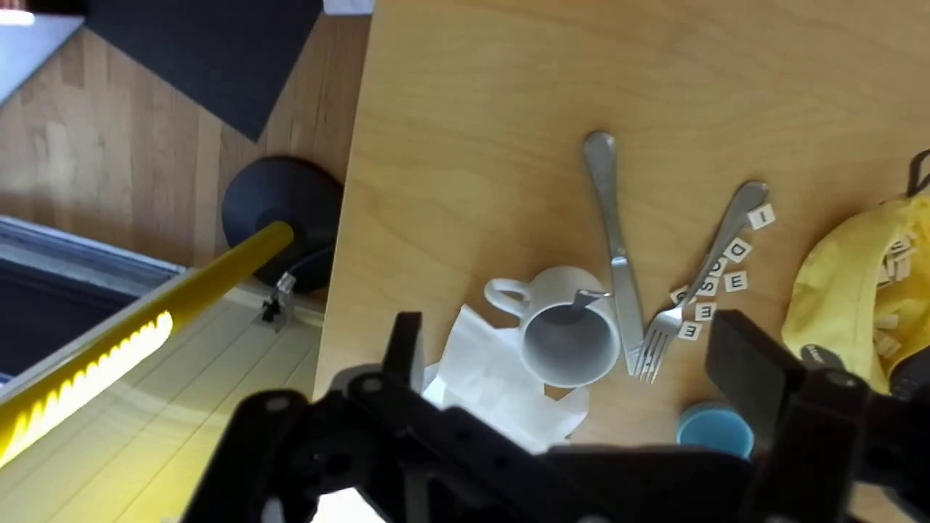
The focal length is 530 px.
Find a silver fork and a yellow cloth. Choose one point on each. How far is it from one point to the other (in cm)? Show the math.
Silver fork: at (750, 197), depth ≈ 46.6 cm
Yellow cloth: at (838, 306), depth ≈ 45.3 cm
Difference across the image ≈ 11.6 cm
Depth difference = 46.6 - 45.3 = 1.3 cm
Straight-line distance = √(difference across the image² + depth difference²) = √(11.6² + 1.3²) = 11.7 cm
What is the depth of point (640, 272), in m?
0.51
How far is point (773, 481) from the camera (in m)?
0.08
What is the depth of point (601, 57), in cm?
44.1
